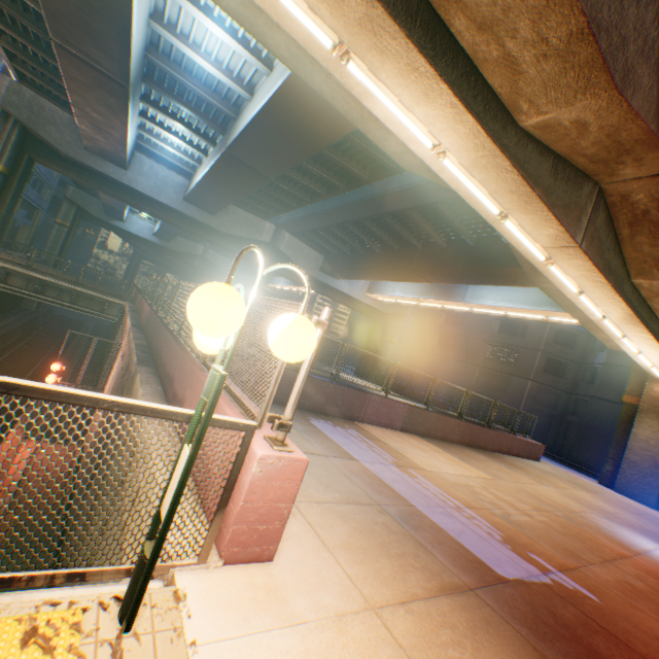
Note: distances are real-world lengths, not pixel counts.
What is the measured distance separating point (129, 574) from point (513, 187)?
26.6ft

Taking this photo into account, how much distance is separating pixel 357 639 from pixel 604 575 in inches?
211

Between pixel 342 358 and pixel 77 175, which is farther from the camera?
pixel 77 175

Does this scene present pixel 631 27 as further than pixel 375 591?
Yes

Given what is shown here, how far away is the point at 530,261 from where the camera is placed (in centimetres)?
945

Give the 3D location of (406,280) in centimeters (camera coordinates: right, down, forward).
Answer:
(501, -319, 2152)

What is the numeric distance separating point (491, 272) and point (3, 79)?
25871mm

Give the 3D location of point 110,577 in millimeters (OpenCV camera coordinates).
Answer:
(-1441, 1631, 2170)

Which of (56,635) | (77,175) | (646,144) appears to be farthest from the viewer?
(77,175)

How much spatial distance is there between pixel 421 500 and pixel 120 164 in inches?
904

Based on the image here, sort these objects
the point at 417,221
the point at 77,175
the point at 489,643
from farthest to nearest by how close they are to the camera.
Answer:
the point at 77,175 → the point at 417,221 → the point at 489,643

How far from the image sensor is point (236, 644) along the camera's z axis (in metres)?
2.03

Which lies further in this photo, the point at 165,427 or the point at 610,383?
the point at 610,383

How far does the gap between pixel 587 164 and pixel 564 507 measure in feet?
28.4

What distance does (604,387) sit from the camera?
89.0 ft

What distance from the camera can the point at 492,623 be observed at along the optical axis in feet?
10.2

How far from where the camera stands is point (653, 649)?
3652mm

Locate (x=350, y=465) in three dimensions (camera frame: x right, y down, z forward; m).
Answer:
(0.38, 2.49, 6.00)

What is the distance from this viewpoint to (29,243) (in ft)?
130

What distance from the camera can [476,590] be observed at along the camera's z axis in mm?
3531

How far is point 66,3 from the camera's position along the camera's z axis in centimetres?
820

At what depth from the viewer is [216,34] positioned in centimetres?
907

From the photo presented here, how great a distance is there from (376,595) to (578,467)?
30860 millimetres
